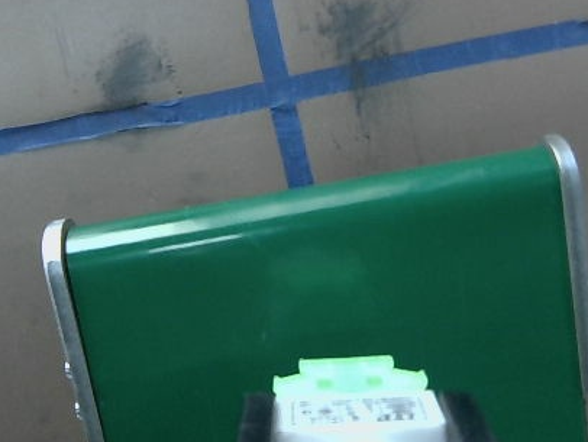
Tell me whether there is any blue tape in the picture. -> Yes, there is blue tape in the picture.
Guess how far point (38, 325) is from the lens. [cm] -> 27.6 cm
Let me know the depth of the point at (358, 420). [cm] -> 14.1 cm
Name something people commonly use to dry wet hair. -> A hair dryer
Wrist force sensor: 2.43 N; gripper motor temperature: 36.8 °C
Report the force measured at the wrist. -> The wrist force is 2.43 N.
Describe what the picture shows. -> A shiny green surface with metal side rails, like the end of a conveyor, sits above a brownish surface marked with tape, with a pale green and white object at the bottom edge.
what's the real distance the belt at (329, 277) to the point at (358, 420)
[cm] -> 6.8 cm
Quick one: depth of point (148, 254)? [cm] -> 20.1 cm
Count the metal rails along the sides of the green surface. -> There are two metal rails.
